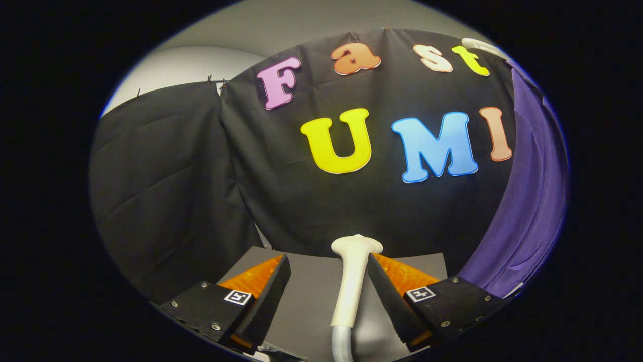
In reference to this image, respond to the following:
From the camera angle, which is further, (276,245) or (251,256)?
(276,245)

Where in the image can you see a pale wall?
(191,63)

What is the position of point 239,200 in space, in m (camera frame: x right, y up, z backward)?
(-0.489, -0.083, -0.844)

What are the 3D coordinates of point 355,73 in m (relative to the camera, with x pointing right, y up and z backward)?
(0.140, 0.612, -0.579)

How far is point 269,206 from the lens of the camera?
2.946 feet

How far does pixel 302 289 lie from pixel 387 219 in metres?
0.601

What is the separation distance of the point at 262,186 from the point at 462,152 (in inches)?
38.96

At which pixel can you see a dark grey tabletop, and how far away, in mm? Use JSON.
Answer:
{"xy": [306, 291], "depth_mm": 271}

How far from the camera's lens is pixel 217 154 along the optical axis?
0.739m

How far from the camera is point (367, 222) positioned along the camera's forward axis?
0.806m

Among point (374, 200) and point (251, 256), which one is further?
point (374, 200)

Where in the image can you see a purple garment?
(527, 201)

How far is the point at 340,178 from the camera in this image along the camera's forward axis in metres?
0.792

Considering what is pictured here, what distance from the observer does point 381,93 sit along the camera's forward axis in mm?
584

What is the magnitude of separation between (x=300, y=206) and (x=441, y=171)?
730mm

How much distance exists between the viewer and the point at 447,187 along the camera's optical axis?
59.0cm

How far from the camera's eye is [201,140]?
0.652 meters

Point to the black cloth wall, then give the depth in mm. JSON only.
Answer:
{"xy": [392, 211], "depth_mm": 742}

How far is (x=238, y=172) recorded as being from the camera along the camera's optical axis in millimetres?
832

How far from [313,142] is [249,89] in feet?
1.748

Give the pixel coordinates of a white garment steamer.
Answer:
[351,279]

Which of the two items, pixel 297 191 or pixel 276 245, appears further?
pixel 276 245
